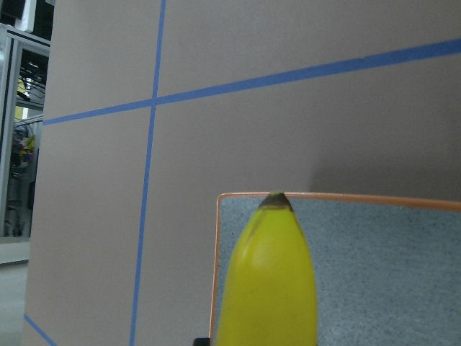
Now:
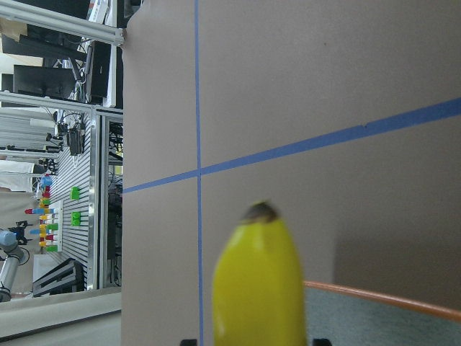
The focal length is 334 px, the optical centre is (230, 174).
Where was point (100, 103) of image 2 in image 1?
[12, 24]
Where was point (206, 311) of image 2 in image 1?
[146, 248]
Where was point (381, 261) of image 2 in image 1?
[360, 188]
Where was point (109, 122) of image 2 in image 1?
[22, 49]
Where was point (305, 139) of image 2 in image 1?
[293, 69]
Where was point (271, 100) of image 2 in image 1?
[258, 27]
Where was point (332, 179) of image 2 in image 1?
[318, 111]
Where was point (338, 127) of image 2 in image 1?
[332, 59]
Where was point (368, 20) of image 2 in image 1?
out of view
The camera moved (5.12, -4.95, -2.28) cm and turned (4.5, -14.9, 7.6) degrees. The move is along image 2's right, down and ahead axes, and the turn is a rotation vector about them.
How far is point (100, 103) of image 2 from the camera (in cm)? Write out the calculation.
Match in image 1: (12, 24)
Lens distortion: small
Without the rotation = (12, 24) rotated by (-4.5, 14.9, -7.6) degrees = (111, 91)
Disparity in y = 91 - 103 = -12 px
Pixels from centre = 91 - 174 = -83 px
Depth = (focal length * move down - pixels from centre * move ahead) / disparity = (334 * (-4.95) - (-83) * (-2.28)) / (-12) = (-1653.3 - 189.24) / (-12) = -1842.54 / (-12) = 153.5 cm
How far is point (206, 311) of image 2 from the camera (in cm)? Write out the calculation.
Match in image 1: (146, 248)
Lens distortion: small
Without the rotation = (146, 248) rotated by (-4.5, 14.9, -7.6) degrees = (246, 278)
Disparity in x = 246 - 206 = 40 px
Pixels from centre = 246 - 230 = 16 px
Depth = (focal length * move right - pixels from centre * move ahead) / disparity = (334 * 5.12 - 16 * (-2.28)) / 40 = (1710.08 - (-36.48)) / 40 = 1746.56 / 40 = 43.7 cm
